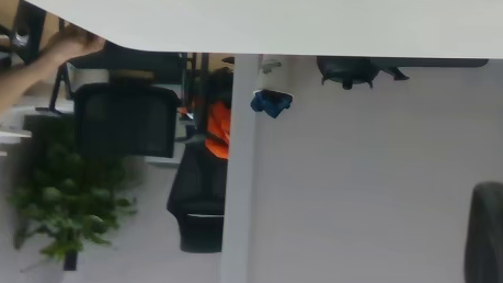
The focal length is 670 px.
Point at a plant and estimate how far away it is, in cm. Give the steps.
Position in the image: (67, 201)
Opposite edges: (26, 173), (119, 222)
Apparent size = √((119 - 26)² + (222 - 173)²) = 105 px
True size ≈ 59.7 cm
Distance from the camera = focal length × true size / apparent size = 670 × 59.7 / 105 = 380.9 cm
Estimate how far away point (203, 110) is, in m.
2.963
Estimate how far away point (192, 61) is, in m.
2.922
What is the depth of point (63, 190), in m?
3.706
